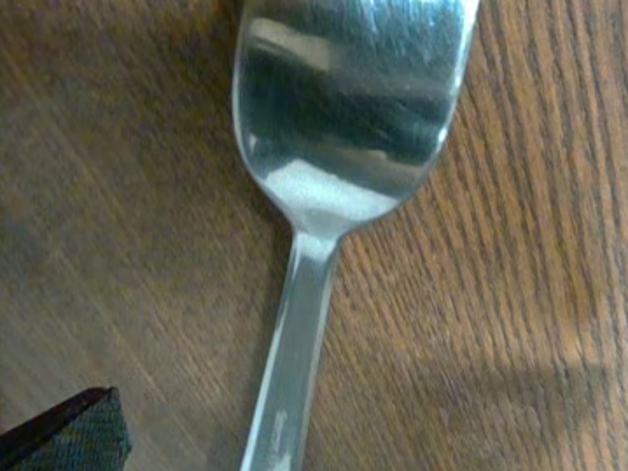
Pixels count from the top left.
how far the fork at (354, 41) from gripper fingers
Roughly is fine.
Answer:
61mm
